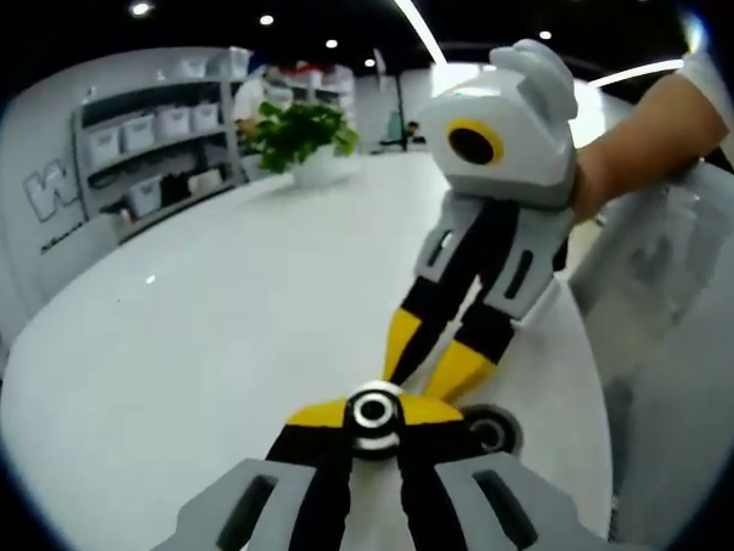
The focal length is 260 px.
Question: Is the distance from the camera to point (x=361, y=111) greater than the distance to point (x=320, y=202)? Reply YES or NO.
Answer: YES.

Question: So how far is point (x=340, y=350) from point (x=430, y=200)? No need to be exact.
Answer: 42 centimetres.

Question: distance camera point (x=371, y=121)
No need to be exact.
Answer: 430 centimetres.

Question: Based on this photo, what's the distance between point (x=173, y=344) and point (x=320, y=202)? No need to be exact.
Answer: 46 centimetres.

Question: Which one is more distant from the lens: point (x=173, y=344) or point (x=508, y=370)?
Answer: Point (x=173, y=344).

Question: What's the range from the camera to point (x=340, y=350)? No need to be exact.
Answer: 18 centimetres.

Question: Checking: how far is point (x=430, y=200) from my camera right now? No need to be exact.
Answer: 51 centimetres.

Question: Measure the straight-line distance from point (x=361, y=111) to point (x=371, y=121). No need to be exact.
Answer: 30 centimetres.

